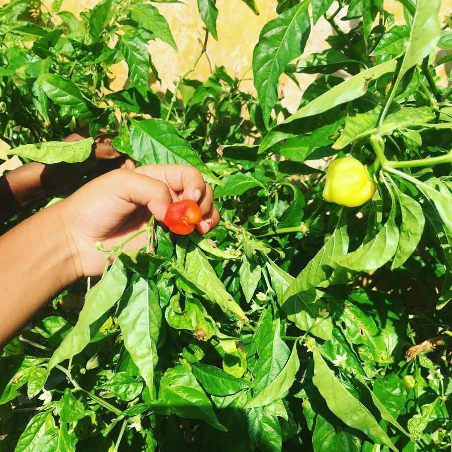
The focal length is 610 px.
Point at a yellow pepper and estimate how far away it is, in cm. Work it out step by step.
Location: (348, 183)
Edge pixels: (328, 168), (370, 198)
Span in the image = √((370 − 328)² + (198 − 168)²) = 52 px
Real span ≈ 3.3 cm
Depth = focal length × real span ÷ span in the image = 610 × 3.3 ÷ 52 = 38.7 cm
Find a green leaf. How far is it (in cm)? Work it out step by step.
Location: (141, 326)
Edge pixels: (138, 278), (149, 387)
Span in the image = √((149 − 138)² + (387 − 278)²) = 110 px
Real span ≈ 7.8 cm
Depth = focal length × real span ÷ span in the image = 610 × 7.8 ÷ 110 = 43.3 cm
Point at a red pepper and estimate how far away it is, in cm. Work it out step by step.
Location: (183, 217)
Edge pixels: (167, 226), (198, 206)
Span in the image = √((198 − 167)² + (226 − 206)²) = 37 px
Real span ≈ 2.7 cm
Depth = focal length × real span ÷ span in the image = 610 × 2.7 ÷ 37 = 44.5 cm
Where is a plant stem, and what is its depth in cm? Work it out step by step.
Location: (187, 75)
Edge pixels: (165, 119), (208, 30)
Span in the image = √((208 − 165)² + (119 − 30)²) = 99 px
Real span ≈ 9.2 cm
Depth = focal length × real span ÷ span in the image = 610 × 9.2 ÷ 99 = 56.7 cm
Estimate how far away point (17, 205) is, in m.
0.63
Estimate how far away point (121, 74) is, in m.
0.72
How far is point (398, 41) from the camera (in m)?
0.47
